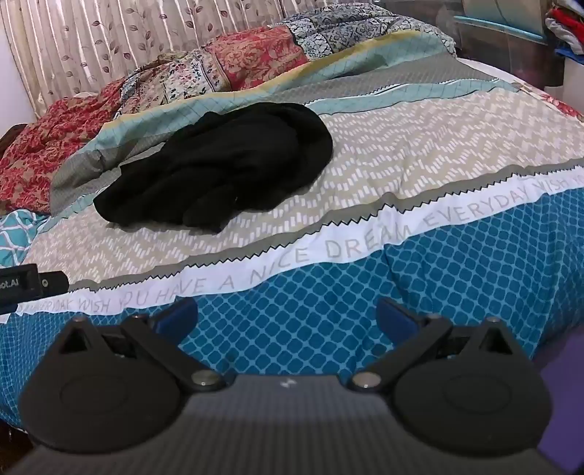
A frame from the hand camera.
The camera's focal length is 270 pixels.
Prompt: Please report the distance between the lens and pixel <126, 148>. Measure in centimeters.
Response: About 64.7 centimeters.

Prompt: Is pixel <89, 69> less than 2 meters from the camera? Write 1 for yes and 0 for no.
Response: 1

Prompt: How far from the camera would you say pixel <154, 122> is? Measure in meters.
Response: About 0.610 meters.

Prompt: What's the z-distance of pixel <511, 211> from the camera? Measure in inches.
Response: About 6.5 inches.

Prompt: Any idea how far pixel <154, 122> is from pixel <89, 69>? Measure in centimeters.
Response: About 94.5 centimeters.

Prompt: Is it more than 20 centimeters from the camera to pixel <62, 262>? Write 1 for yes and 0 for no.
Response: 1

